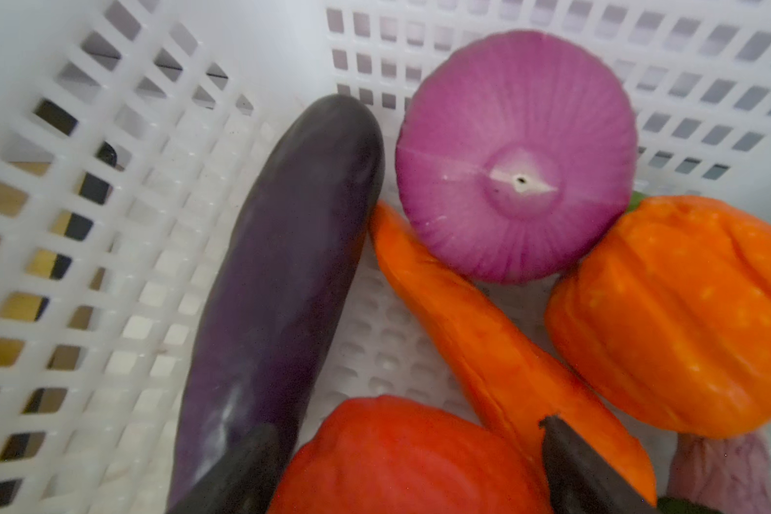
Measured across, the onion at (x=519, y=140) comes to 2.6 in.
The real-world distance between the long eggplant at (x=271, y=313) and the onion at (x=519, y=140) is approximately 3.5 in.
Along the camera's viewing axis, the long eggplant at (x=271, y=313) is 4.2 in out.
